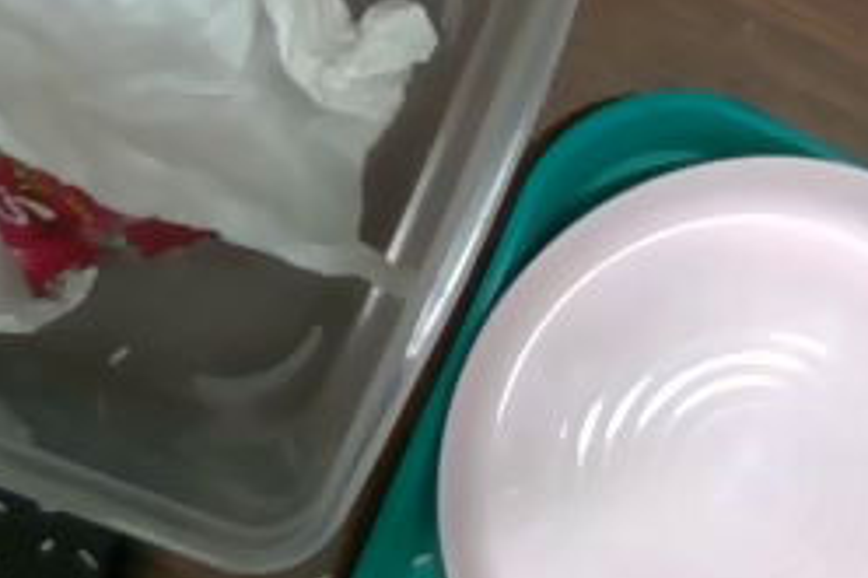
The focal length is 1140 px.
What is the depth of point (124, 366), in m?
0.315
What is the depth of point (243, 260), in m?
0.316
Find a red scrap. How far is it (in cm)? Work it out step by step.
Position in the image: (54, 208)
Edge pixels: (42, 294), (85, 194)
Size in the image = √((85 - 42)² + (294 - 194)²) = 109 px
Real size ≈ 2.5 cm
Distance = focal length · real size / size in the image = 1140 · 2.5 / 109 = 26.1 cm
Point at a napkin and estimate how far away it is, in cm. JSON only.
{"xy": [1, 50], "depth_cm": 24.8}
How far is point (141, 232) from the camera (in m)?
0.272
